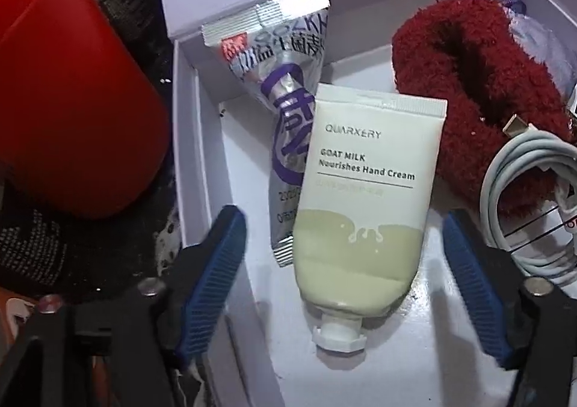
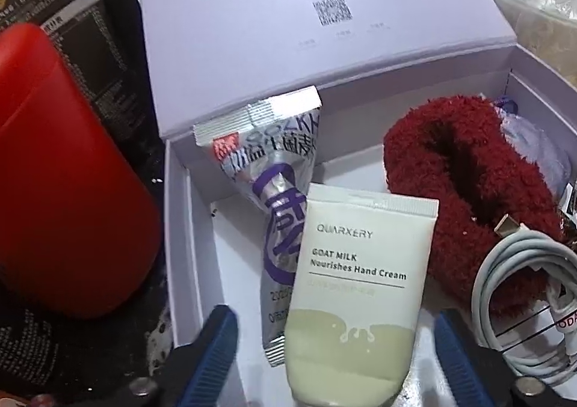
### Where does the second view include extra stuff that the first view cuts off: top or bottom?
top

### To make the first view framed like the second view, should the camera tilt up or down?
up

